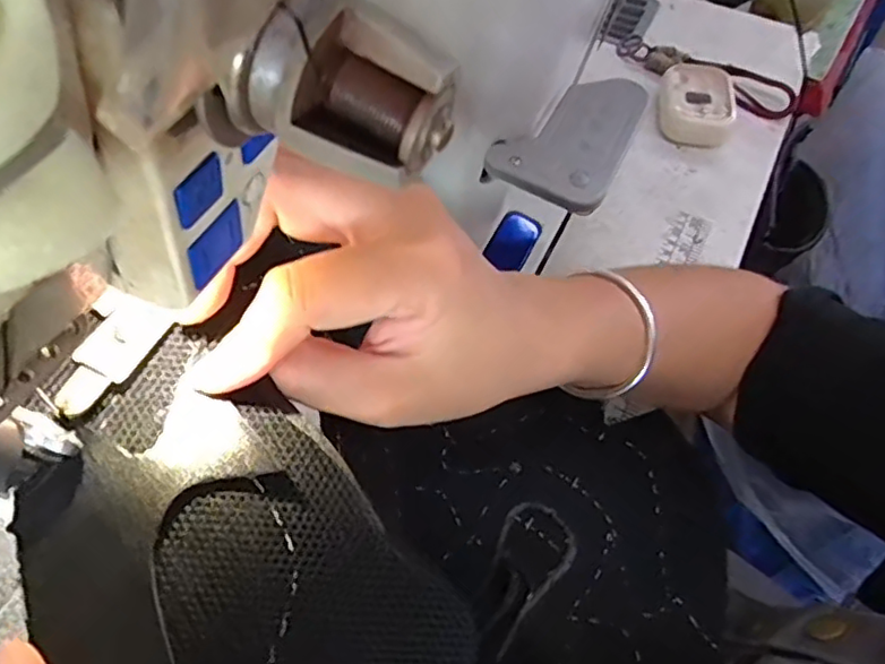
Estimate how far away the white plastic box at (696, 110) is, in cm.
54.1
